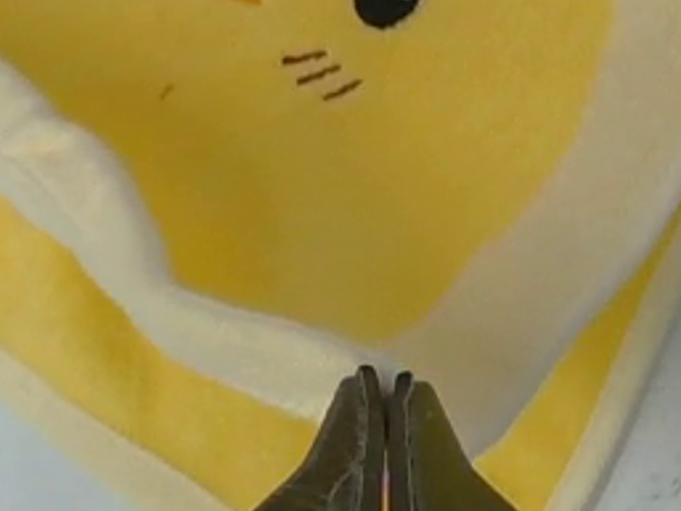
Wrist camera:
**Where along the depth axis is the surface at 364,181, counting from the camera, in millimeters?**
235

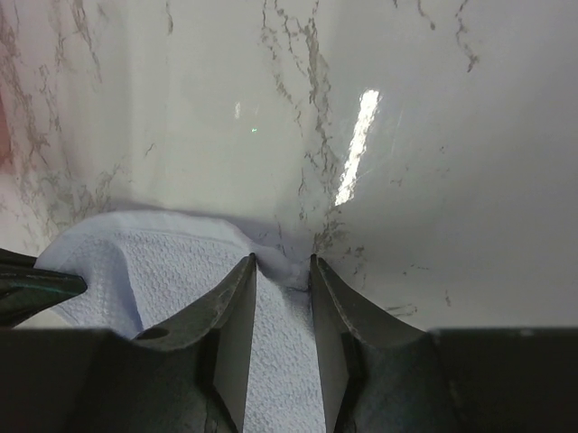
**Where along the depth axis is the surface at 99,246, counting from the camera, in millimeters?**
225

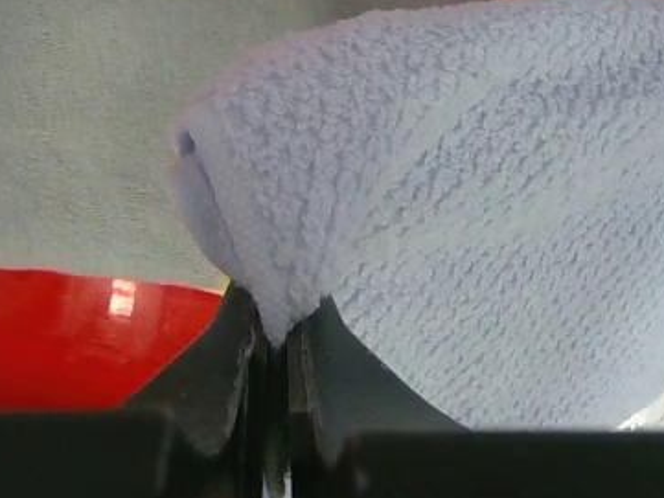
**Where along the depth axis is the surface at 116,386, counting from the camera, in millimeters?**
320

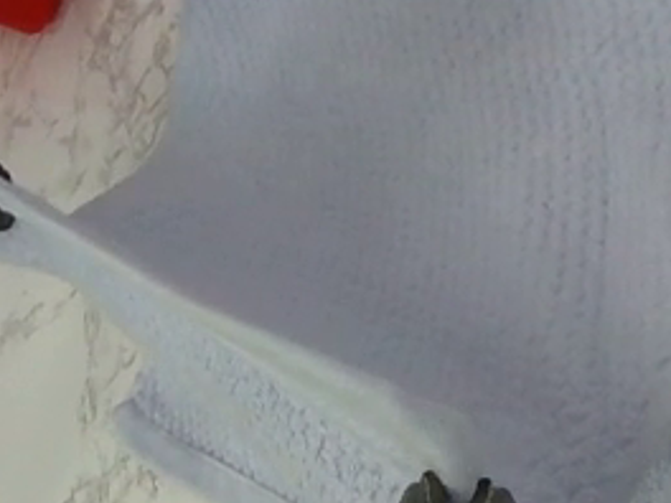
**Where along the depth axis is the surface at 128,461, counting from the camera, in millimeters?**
355

